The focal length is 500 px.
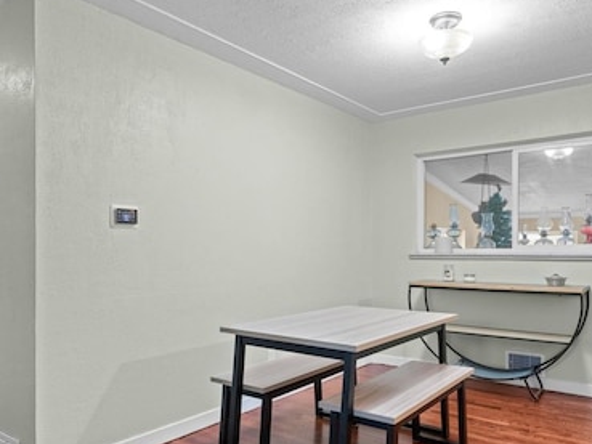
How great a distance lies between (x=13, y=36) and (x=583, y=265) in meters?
4.02

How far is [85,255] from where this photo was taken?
248 cm

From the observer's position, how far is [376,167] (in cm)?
496

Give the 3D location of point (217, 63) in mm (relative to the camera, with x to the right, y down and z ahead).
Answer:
(-516, -1027, 3321)

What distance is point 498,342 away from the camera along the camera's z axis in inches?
164

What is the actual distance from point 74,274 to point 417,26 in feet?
7.48

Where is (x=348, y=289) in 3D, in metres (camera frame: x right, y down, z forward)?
(0.48, 0.63, 4.59)

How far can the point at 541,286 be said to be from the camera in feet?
12.8

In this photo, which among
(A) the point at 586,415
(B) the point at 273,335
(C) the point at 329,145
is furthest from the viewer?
(C) the point at 329,145

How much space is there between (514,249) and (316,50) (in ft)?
7.75

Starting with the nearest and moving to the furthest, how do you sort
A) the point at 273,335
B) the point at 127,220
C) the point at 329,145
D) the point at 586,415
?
the point at 273,335, the point at 127,220, the point at 586,415, the point at 329,145

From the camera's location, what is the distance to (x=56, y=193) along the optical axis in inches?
93.6

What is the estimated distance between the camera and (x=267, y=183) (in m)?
3.71

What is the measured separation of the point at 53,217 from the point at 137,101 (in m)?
0.82

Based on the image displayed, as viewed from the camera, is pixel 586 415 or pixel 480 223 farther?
pixel 480 223

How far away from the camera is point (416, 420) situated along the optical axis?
2.86 meters

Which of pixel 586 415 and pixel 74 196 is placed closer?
pixel 74 196

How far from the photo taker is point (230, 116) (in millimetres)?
3408

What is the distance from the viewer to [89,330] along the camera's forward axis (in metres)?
2.46

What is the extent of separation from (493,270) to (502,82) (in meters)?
1.51

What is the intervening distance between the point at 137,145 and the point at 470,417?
271 cm

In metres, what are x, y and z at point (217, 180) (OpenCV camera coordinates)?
(-0.52, -0.27, 3.28)

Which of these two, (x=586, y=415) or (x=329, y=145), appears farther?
(x=329, y=145)
